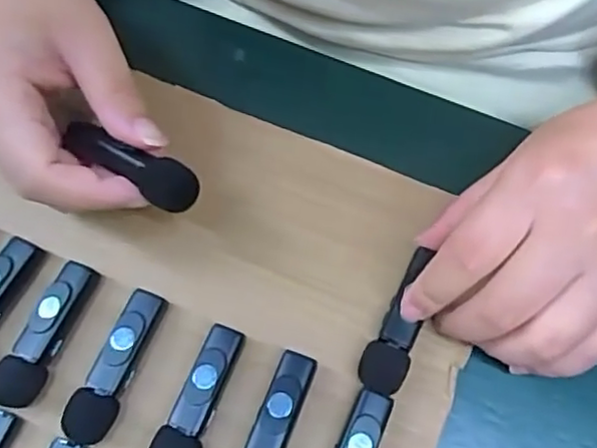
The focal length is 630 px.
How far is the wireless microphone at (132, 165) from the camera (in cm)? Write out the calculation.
Edge pixels: (64, 132), (197, 199)
Physical size across the line of sight ≈ 6.1 cm
Size in pixels = sqrt((197 - 64)^2 + (199 - 132)^2) = 149 px
Depth = focal length * physical size / size in pixels = 630 * 6.1 / 149 = 25.8 cm
